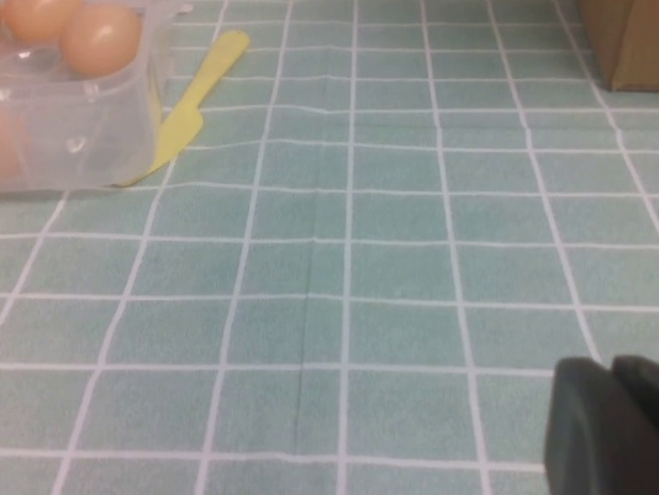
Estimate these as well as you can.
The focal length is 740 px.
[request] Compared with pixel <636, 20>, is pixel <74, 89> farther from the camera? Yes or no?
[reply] No.
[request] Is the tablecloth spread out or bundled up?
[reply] Spread out
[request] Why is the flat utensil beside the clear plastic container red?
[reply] The utensil beside the clear plastic container is not red; it is yellow.
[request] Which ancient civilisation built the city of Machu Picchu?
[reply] Machu Picchu was built by the Inca civilisation.
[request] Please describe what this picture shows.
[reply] The picture shows a green tablecloth with a white grid pattern, on which there are a clear plastic container holding brown egg-like objects, a yellow plastic utensil and part of a brown box, with a dark gripper at the lower right edge.
